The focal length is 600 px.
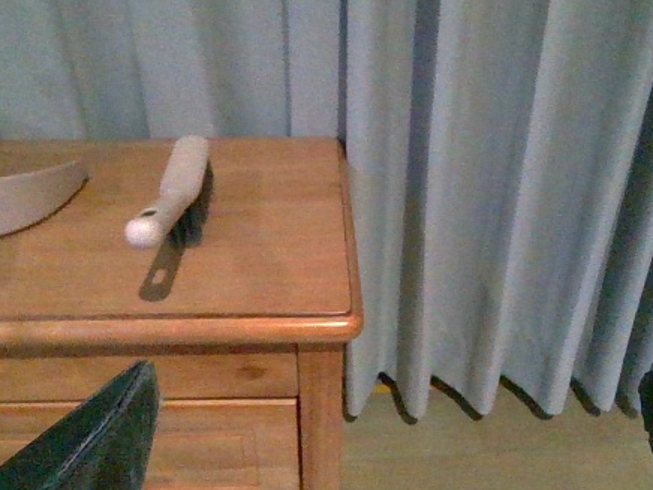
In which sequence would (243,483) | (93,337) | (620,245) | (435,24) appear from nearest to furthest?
(93,337)
(243,483)
(435,24)
(620,245)

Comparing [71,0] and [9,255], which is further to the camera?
[71,0]

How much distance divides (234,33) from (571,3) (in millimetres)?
409

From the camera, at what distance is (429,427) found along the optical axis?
100.1cm

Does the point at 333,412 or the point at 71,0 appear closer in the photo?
the point at 333,412

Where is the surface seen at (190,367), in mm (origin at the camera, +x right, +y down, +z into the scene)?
(-113, 103, 502)

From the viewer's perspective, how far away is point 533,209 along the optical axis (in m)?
0.822

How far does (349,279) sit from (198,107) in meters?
0.386

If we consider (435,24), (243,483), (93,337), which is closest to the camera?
(93,337)

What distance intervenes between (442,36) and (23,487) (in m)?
0.713

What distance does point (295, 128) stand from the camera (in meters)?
0.800

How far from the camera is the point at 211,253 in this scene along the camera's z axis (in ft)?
1.772

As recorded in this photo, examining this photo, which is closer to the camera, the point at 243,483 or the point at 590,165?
the point at 243,483

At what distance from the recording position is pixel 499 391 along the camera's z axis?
107.4 centimetres

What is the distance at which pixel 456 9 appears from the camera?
68.6 centimetres

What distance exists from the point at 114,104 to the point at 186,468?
0.493 meters

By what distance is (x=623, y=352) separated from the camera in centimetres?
96.1

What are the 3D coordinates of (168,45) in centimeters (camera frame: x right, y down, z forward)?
(-19.3, -24.4, 73.7)

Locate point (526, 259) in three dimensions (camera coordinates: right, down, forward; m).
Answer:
(0.307, 0.023, 0.905)

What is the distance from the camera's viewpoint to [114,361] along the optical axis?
0.499 metres

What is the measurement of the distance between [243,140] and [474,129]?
12.13 inches

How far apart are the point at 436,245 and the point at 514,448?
38.0cm

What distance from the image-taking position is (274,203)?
24.62 inches
